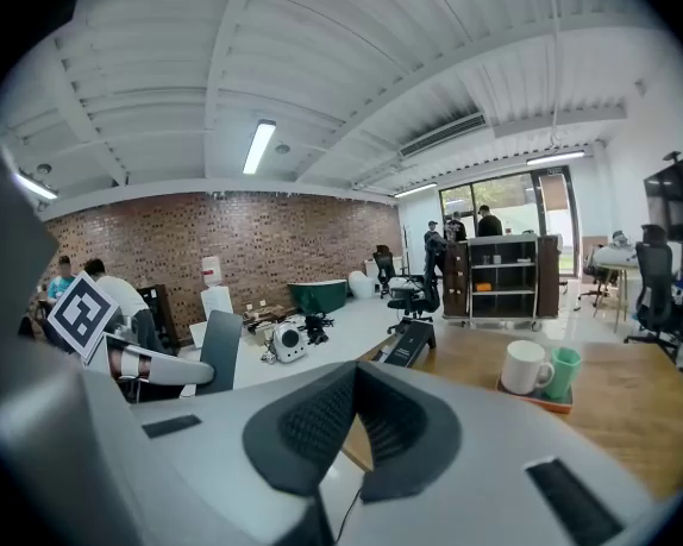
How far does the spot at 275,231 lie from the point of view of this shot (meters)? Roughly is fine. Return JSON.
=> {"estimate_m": 3.16}
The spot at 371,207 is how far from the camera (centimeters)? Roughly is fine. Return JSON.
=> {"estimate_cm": 460}
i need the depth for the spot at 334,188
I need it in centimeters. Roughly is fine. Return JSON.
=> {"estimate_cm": 387}
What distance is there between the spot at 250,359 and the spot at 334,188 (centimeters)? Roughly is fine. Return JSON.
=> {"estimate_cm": 367}
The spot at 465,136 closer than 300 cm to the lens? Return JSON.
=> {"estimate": true}
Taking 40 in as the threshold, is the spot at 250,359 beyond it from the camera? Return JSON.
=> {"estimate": true}
